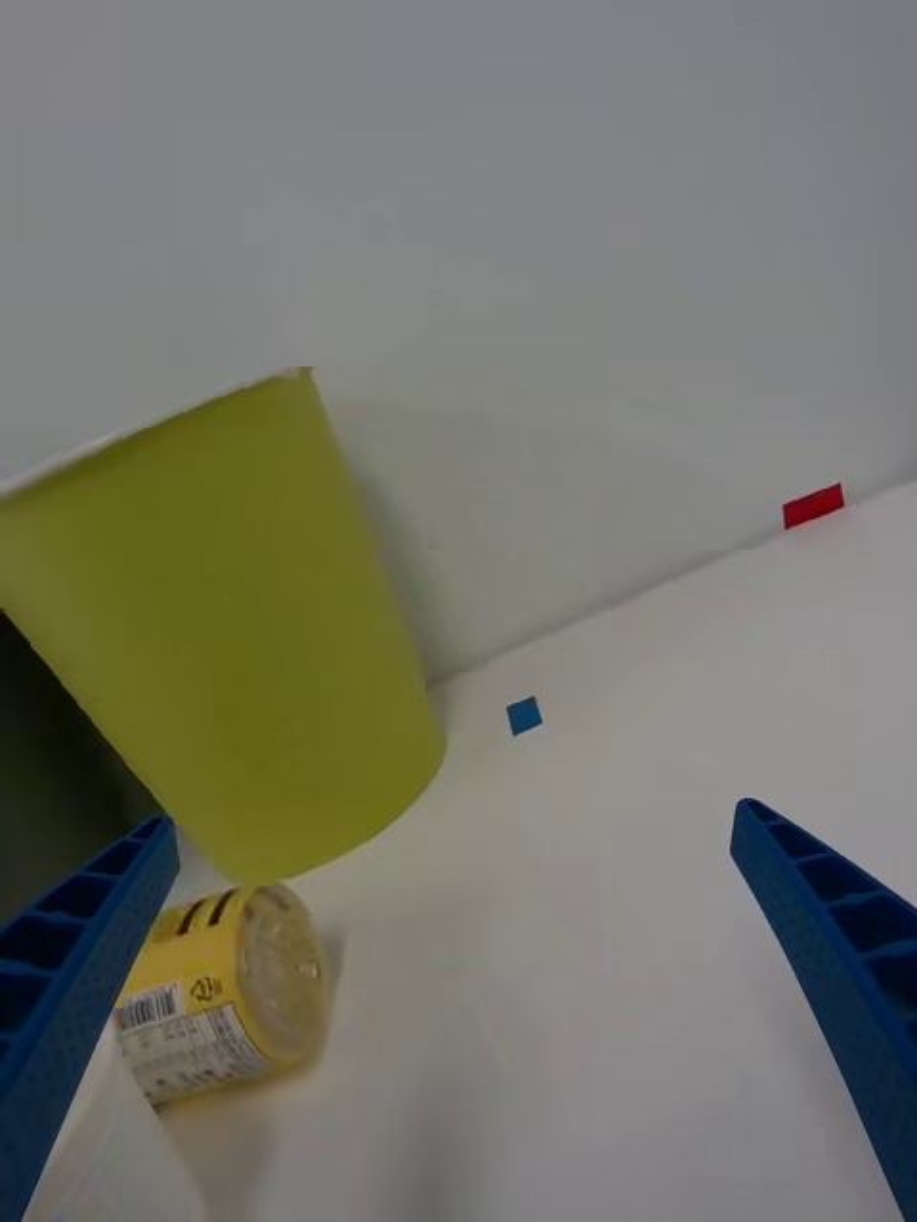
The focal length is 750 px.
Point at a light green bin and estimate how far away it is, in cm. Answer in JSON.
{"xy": [232, 631], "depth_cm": 34.1}
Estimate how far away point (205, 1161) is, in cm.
25.0
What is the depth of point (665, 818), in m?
0.312
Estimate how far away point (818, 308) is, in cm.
48.9
